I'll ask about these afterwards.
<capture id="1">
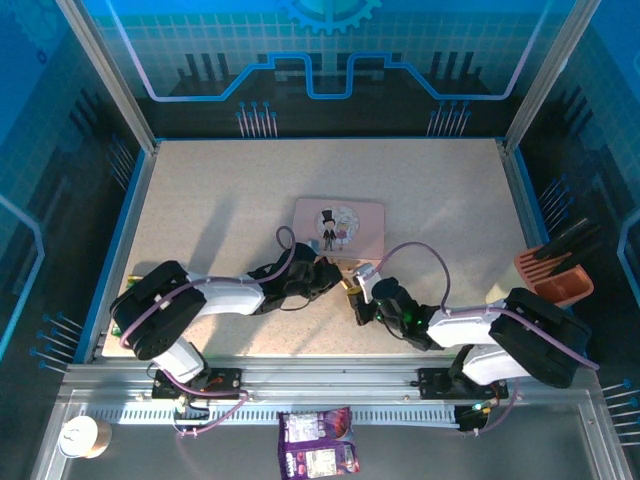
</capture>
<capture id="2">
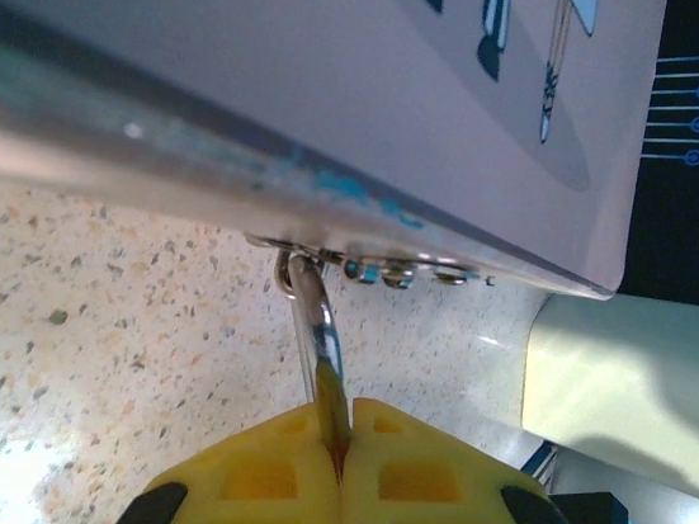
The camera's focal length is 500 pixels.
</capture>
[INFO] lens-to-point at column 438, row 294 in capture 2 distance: 10.3 inches
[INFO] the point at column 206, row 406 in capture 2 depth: 5.6 inches
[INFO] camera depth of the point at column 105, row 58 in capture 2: 1.4 inches
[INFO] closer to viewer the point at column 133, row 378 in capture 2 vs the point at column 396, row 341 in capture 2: The point at column 133, row 378 in capture 2
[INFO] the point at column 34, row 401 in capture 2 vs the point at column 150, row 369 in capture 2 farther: The point at column 150, row 369 in capture 2
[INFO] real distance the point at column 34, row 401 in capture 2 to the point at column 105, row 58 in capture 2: 3.7 inches
